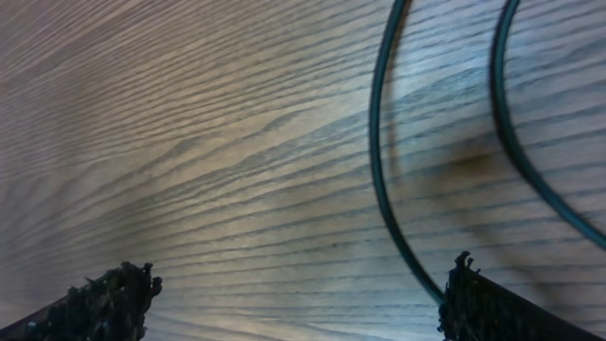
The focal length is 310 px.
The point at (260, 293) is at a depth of 18.9 centimetres.
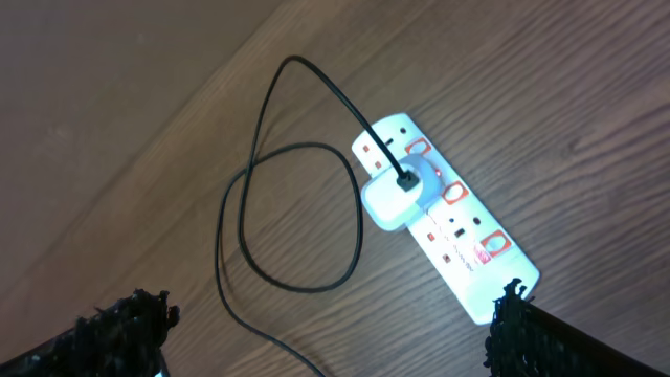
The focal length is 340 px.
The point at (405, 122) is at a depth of 33.6 centimetres.
